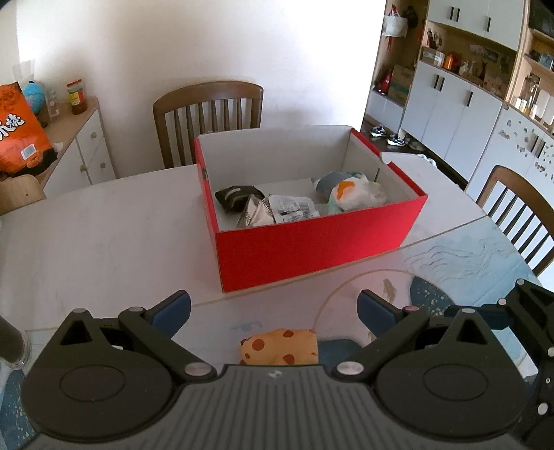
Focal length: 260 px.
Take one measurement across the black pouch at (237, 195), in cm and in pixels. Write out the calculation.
True size ≈ 6.3 cm
Endpoints: (221, 207), (253, 185)
Size in the image = √((253 − 221)² + (207 − 185)²) = 39 px
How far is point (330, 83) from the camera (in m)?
1.073
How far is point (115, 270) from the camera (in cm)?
30.9
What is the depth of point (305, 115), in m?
1.166
